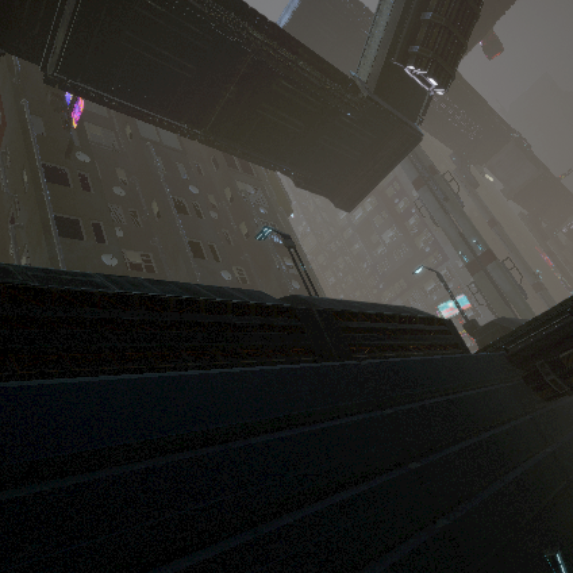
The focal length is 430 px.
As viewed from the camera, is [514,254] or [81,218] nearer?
[81,218]

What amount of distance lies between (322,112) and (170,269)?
10.6m

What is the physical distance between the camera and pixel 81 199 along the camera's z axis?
19769mm

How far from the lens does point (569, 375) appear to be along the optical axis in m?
11.3

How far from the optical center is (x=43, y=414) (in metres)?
3.71

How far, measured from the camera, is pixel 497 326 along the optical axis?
17777mm

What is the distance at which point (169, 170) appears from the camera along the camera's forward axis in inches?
999

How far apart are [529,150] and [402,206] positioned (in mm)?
17614

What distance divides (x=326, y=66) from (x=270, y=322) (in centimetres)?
1731

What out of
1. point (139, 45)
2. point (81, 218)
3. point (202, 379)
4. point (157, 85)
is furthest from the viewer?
point (81, 218)

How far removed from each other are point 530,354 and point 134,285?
34.6 feet

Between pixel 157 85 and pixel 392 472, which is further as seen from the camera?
pixel 157 85

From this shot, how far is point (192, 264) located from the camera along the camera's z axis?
2114 cm

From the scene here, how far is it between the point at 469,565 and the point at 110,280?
6.67 metres

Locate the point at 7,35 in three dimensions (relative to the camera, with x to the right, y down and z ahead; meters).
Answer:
(-9.07, -8.01, 15.48)

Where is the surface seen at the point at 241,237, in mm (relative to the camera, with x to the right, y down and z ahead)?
(-2832, -2932, 27999)

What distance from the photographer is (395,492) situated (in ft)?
19.1

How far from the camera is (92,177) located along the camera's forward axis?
69.1 feet

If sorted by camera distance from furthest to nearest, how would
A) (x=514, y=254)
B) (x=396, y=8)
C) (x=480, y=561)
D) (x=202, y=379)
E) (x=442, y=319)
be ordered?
(x=514, y=254), (x=396, y=8), (x=442, y=319), (x=480, y=561), (x=202, y=379)

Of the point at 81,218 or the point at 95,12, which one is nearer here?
the point at 95,12

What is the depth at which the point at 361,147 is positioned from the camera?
24.9 metres

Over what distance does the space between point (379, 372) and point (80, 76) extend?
1539 cm

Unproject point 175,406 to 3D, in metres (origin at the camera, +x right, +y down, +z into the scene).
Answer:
(-1.20, 1.30, 4.55)
